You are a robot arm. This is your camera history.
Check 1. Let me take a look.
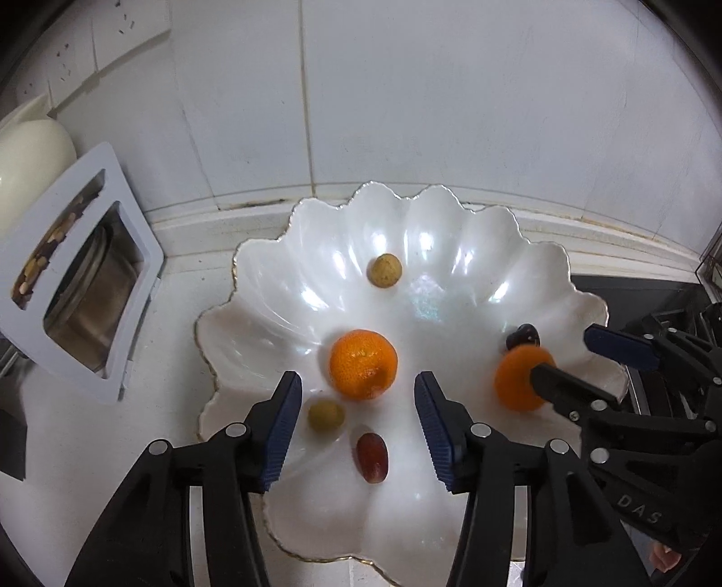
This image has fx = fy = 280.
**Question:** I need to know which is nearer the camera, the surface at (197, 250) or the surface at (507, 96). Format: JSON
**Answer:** {"answer": "surface at (507, 96)"}

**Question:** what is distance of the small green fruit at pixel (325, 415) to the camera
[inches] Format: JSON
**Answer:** {"answer_in": 6.3}

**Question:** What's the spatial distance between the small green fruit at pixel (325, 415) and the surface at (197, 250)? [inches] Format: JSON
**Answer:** {"answer_in": 9.4}

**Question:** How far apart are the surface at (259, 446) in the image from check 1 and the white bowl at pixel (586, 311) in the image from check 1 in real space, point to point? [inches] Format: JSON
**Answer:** {"answer_in": 9.3}

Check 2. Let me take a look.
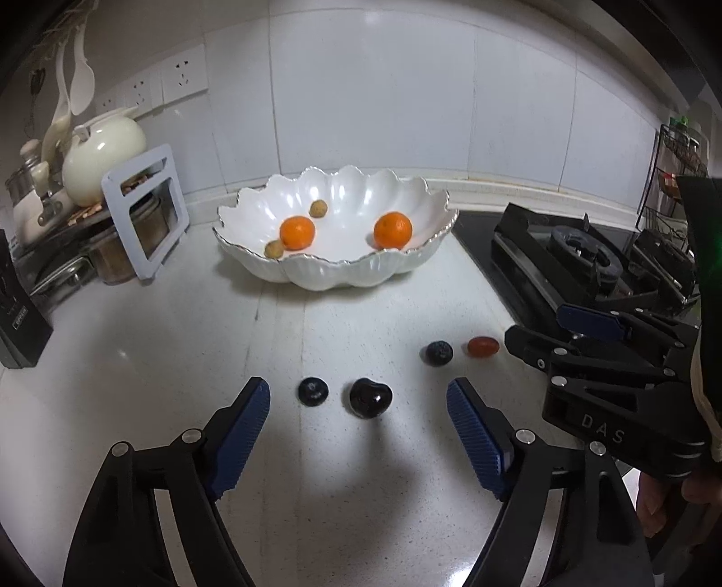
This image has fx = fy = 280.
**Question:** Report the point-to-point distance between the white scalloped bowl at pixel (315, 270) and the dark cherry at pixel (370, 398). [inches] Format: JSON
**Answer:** {"answer_in": 4.2}

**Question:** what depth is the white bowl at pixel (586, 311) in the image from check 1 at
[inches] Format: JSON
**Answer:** {"answer_in": 6.5}

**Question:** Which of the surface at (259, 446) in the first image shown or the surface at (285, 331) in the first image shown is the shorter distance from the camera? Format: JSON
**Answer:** {"answer": "surface at (259, 446) in the first image shown"}

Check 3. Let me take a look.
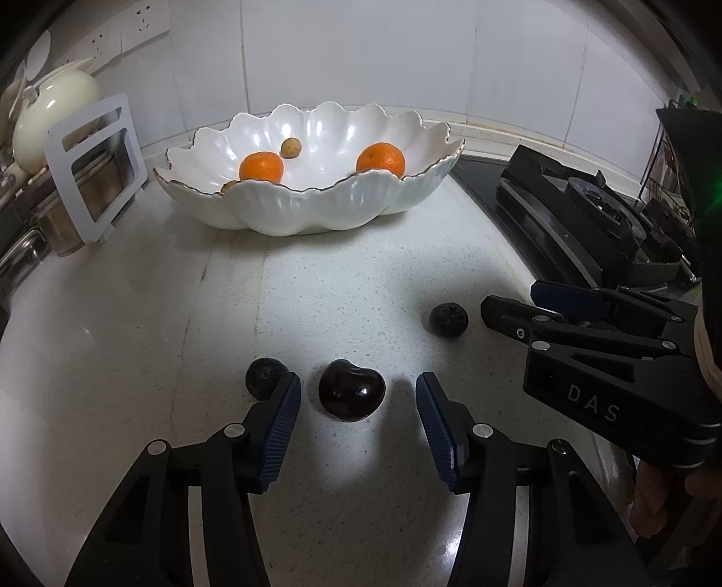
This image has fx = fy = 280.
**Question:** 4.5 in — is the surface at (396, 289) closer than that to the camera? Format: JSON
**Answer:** {"answer": false}

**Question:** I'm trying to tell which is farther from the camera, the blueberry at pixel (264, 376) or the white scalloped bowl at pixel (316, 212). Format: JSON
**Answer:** {"answer": "white scalloped bowl"}

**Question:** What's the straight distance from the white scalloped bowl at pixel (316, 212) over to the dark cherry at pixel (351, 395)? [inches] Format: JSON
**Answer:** {"answer_in": 4.2}

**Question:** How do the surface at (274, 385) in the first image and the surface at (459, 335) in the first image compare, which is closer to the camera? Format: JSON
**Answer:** {"answer": "surface at (274, 385) in the first image"}

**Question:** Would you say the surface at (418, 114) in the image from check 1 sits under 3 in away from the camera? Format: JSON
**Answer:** {"answer": false}

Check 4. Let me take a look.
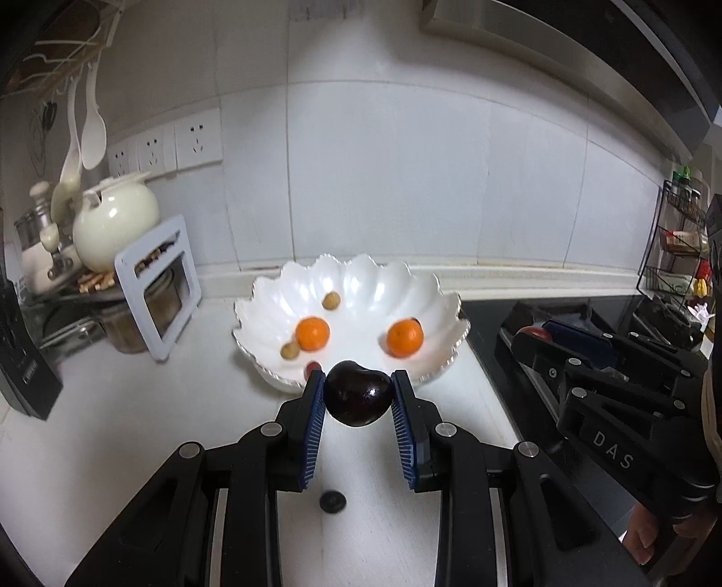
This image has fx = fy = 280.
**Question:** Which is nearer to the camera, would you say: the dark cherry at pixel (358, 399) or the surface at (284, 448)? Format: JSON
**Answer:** {"answer": "surface at (284, 448)"}

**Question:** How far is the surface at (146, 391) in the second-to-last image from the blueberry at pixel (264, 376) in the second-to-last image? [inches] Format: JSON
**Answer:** {"answer_in": 3.3}

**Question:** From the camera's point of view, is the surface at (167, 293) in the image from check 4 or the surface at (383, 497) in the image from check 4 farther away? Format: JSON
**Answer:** {"answer": "surface at (167, 293) in the image from check 4"}

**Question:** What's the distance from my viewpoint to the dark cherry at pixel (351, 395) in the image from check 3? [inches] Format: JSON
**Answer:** {"answer_in": 4.4}

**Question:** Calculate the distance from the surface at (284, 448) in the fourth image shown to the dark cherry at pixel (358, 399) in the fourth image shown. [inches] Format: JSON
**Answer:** {"answer_in": 1.7}

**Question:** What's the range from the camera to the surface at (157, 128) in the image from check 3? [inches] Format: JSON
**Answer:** {"answer_in": 11.0}

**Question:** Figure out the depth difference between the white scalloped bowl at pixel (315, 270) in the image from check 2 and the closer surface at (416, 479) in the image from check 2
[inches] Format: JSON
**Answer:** {"answer_in": 2.8}

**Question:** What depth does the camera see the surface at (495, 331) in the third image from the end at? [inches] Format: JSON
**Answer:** {"answer_in": 9.5}

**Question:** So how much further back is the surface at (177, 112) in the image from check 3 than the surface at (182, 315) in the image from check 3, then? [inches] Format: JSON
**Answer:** {"answer_in": 4.4}

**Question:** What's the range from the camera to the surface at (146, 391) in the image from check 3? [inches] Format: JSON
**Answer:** {"answer_in": 4.9}

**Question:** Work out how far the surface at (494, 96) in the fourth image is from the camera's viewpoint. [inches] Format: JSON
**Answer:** {"answer_in": 12.8}

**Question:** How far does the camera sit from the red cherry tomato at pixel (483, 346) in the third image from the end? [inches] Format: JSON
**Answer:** {"answer_in": 8.4}

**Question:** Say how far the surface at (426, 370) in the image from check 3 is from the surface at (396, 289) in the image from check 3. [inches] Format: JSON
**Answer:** {"answer_in": 2.3}

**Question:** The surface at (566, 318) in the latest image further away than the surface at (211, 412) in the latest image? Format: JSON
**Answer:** {"answer": true}

